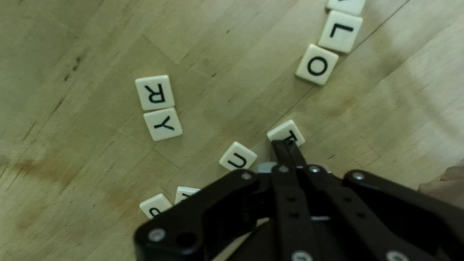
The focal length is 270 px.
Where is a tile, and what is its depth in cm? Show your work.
Pixel: (319, 59)
Endpoints: (310, 80), (324, 49)
Size in pixels = sqrt((324 - 310)**2 + (80 - 49)**2) = 34 px
Physical size ~ 1.9 cm
Depth = focal length * physical size / size in pixels = 270 * 1.9 / 34 = 15.1 cm
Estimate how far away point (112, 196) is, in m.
0.19
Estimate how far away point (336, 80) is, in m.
0.16
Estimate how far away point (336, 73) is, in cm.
15.7
